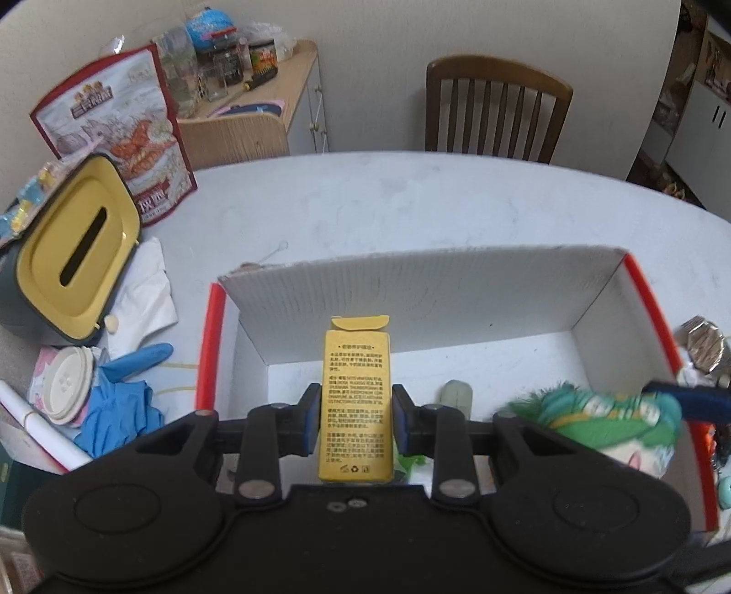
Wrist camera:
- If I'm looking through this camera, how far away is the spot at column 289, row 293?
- roughly 20.0 cm
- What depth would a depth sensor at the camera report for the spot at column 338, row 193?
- roughly 38.8 cm
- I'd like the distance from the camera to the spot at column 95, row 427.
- roughly 20.5 cm
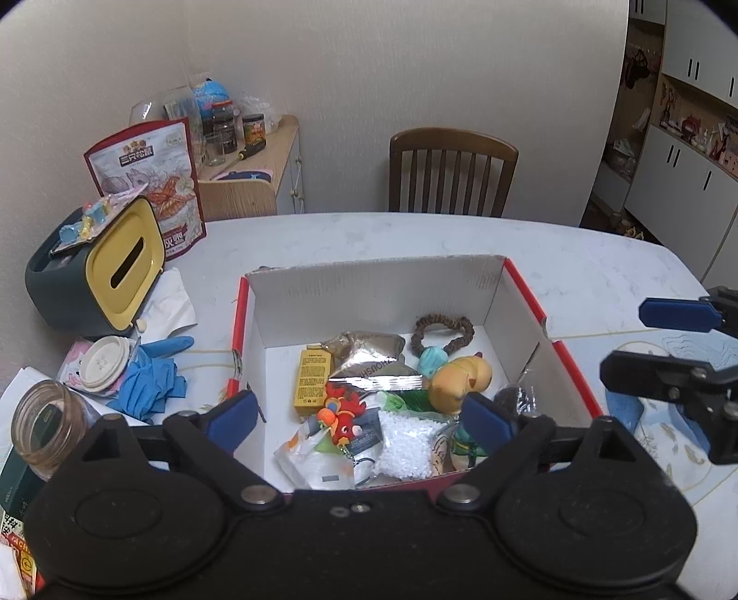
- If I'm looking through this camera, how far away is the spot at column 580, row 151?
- roughly 111.6 cm
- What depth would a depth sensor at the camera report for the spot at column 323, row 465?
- roughly 26.4 cm
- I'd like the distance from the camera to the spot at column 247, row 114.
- roughly 87.2 cm
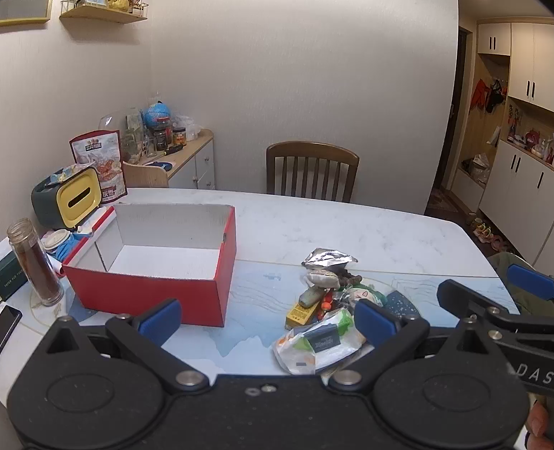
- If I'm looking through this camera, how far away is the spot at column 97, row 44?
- roughly 68.2 cm
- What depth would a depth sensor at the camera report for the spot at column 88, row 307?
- roughly 39.0 cm
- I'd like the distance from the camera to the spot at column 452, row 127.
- roughly 258.8 cm
